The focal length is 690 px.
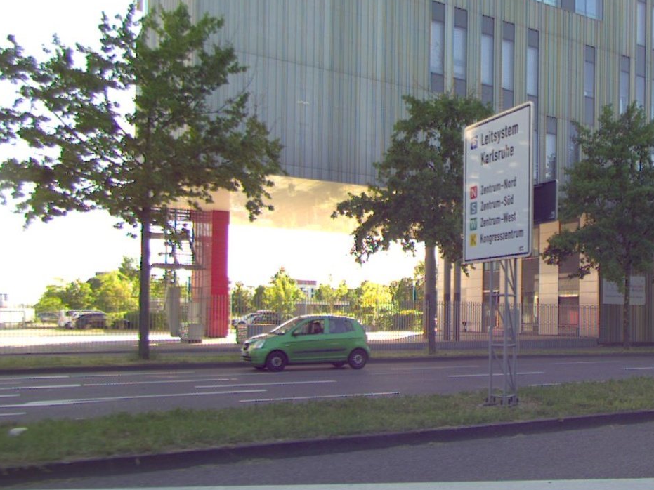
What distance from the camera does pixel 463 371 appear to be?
15.8 metres

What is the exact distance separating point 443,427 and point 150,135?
14953 mm

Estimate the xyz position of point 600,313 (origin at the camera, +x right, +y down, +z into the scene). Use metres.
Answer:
(15.35, 3.63, 37.02)

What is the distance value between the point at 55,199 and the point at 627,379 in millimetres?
18557

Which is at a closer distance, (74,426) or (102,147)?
(74,426)

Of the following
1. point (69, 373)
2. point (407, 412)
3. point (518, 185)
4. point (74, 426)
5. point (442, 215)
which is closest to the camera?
point (74, 426)

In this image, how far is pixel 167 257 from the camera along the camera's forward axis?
134 ft

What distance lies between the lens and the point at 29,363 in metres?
19.1

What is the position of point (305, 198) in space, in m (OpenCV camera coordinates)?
(-1.04, -2.35, 38.03)

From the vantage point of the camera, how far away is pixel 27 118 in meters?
23.2

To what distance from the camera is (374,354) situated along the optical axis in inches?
785

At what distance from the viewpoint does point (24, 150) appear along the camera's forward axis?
68.4 ft

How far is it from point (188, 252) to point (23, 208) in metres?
24.0

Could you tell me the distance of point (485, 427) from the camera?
301 inches

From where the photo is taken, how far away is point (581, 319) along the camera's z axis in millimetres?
37738

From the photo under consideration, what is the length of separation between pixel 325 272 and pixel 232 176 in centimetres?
4679

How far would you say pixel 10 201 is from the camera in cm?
2034

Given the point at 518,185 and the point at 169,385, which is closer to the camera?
the point at 518,185

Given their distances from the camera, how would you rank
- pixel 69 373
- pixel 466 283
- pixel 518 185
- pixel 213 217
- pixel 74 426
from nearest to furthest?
1. pixel 74 426
2. pixel 518 185
3. pixel 69 373
4. pixel 213 217
5. pixel 466 283

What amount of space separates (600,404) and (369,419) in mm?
3317

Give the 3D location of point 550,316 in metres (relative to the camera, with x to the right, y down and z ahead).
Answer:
(13.48, 4.09, 40.22)

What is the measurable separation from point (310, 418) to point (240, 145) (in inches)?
611

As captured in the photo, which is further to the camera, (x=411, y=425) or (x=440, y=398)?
(x=440, y=398)
